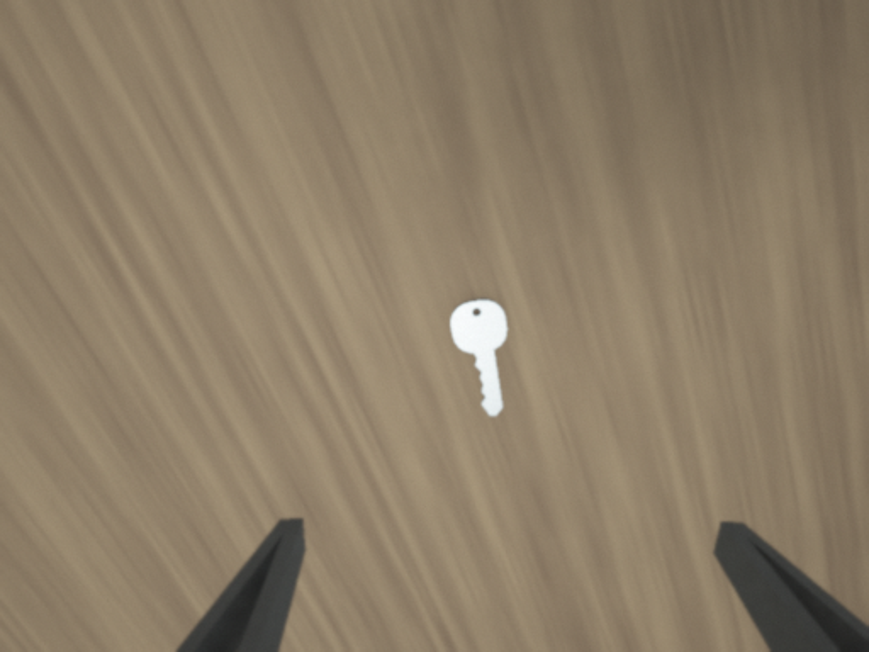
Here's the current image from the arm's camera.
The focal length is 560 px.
<question>Operator question: is point (14, 523) on the right of the gripper? Write 1 for yes and 0 for no.</question>
<answer>0</answer>
<question>Straight-line distance, gripper fingertips to point (674, 399)? Answer in centimeters.</question>
<answer>16.8 cm</answer>
<question>Before approaching point (274, 72), how far must I move horizontally and vertically to be lined up? Answer in centimeters.</question>
<answer>6.7 cm to the left, then 7.8 cm up</answer>
<question>How much farther forward along the approach axis is the key than the fingertips? Answer in centimeters.</question>
<answer>13.1 cm</answer>
<question>Is the gripper's aim off the key by no more than 1.1 cm? Write 1 for yes and 0 for no.</question>
<answer>0</answer>
<question>How far ahead of your fingertips is point (14, 523), counting only the way the gripper faces? Answer in centimeters.</question>
<answer>13.6 cm</answer>
<question>Determine if the end effector, advanced 7 cm along its pointing direction, would still be short of point (274, 72). Write 1 for yes and 0 for no.</question>
<answer>1</answer>
